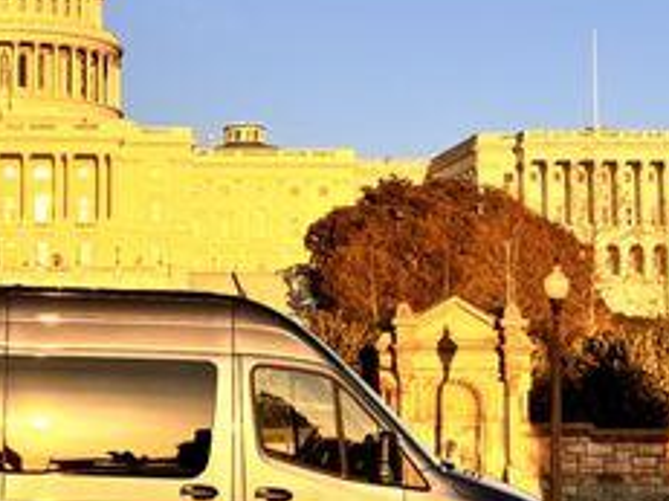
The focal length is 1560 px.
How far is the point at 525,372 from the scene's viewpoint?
91.2 ft

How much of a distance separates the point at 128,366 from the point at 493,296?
7090 cm

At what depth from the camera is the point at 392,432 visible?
37.2 feet

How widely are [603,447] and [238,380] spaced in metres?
17.4

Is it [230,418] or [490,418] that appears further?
[490,418]

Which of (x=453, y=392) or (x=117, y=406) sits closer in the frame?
(x=117, y=406)

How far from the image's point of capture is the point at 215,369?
11024 mm

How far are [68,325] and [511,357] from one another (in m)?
17.5

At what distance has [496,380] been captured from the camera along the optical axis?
27736 millimetres

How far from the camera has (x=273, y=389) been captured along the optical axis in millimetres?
11248

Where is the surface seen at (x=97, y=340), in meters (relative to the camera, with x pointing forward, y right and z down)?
(10.92, -1.67, 0.64)

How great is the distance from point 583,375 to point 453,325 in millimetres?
5084

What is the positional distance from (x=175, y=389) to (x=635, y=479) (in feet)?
57.8

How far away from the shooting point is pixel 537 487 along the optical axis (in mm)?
27275

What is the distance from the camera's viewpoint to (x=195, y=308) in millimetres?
11222

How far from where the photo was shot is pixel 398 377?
2768 centimetres

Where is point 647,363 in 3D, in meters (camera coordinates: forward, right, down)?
(30.86, 5.90, 2.15)

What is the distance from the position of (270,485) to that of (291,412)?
62 centimetres

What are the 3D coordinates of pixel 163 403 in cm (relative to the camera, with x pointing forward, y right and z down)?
(1090, -120, 108)

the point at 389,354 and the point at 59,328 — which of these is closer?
the point at 59,328

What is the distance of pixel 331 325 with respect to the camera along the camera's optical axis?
59.4 m
